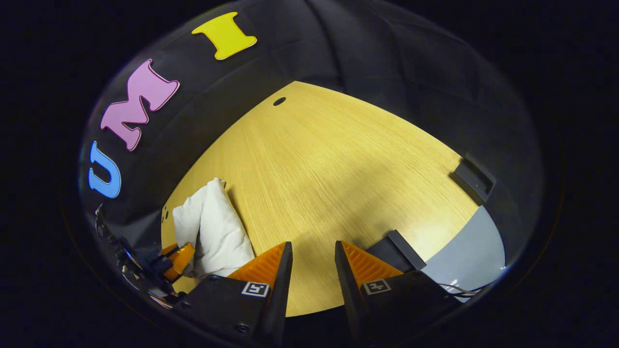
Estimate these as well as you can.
Which object has the greater depth, the spot at [420, 251] or the spot at [243, 181]?
The spot at [243, 181]
The spot at [282, 73] and the spot at [411, 128]: which of them is farther from the lens?
The spot at [282, 73]
The spot at [230, 137] further away than the spot at [340, 98]? Answer yes or no.
Yes
How far is the spot at [340, 98] away from the spot at [420, 251]?
Approximately 45.2cm
Distance of the spot at [402, 116] from the lens?
Approximately 56.3cm
What distance separates the spot at [230, 137] from the spot at [243, 181]?
Approximately 33.0cm
The spot at [282, 73] to the spot at [411, 128], how far?
Approximately 64.8cm
